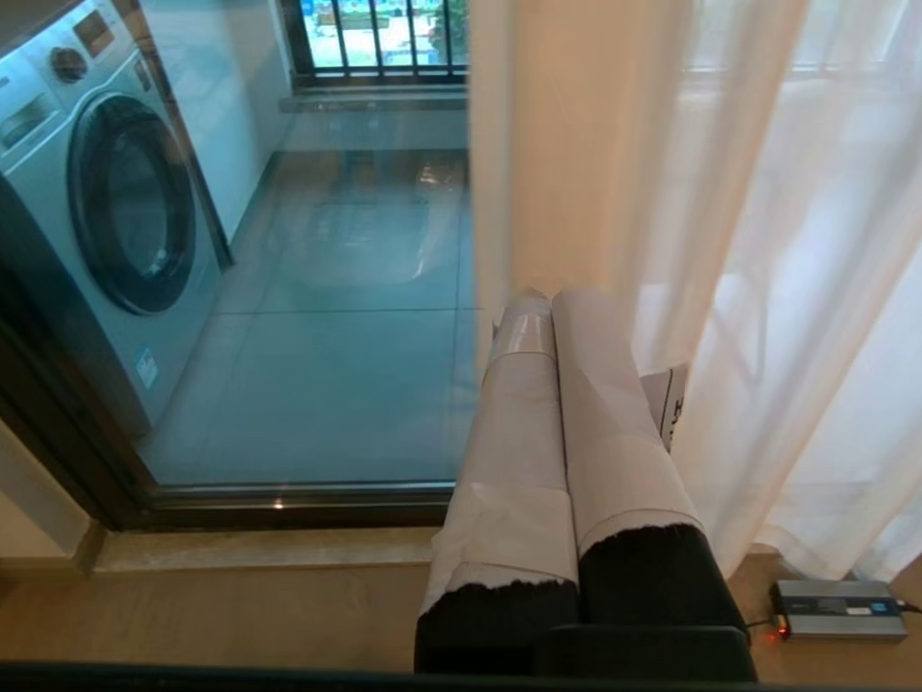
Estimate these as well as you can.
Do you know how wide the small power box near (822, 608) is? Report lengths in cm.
10.6 cm

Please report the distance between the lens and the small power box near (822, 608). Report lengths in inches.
48.4 in

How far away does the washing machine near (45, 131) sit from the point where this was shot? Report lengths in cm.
74.3 cm

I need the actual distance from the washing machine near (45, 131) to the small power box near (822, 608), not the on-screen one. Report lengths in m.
1.500 m

